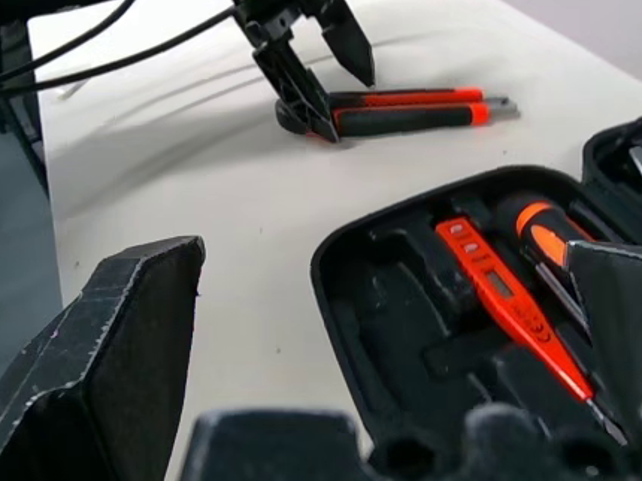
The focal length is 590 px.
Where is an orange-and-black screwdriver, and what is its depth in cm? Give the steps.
Position in the image: (514, 309)
Edge pixels: (517, 343), (547, 322)
Apparent size = √((547 - 517)² + (343 - 322)²) = 37 px
Real size ≈ 1.5 cm
Distance from the camera = focal length · real size / apparent size = 590 · 1.5 / 37 = 23.9 cm
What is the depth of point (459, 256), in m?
0.266
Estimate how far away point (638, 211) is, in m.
0.269
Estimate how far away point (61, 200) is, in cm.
36.8
